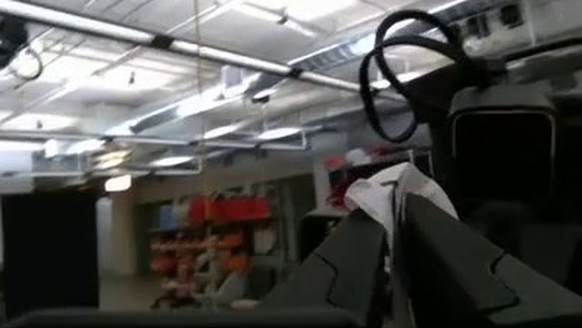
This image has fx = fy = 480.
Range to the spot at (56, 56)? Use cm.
439.3cm.
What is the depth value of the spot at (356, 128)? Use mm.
5704mm.
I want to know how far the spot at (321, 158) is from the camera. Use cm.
566.1cm.
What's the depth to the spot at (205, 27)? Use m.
4.182m.
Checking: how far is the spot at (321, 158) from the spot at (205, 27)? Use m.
2.155m.
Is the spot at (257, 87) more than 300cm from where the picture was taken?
Yes.
